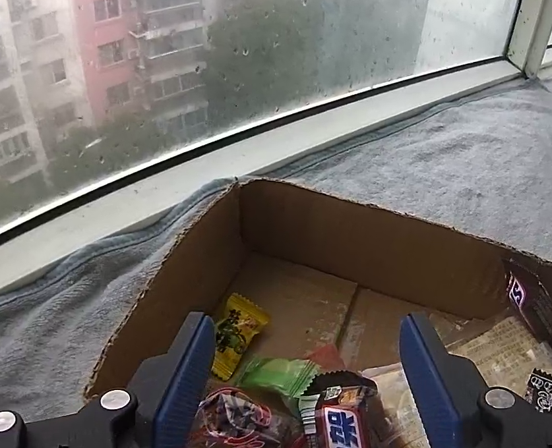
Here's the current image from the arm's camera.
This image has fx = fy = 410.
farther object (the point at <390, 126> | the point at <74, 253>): the point at <390, 126>
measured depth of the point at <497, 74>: 53.0 cm
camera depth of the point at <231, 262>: 25.7 cm
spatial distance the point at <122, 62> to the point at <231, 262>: 15.6 cm
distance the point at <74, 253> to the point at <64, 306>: 3.8 cm
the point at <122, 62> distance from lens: 25.0 cm
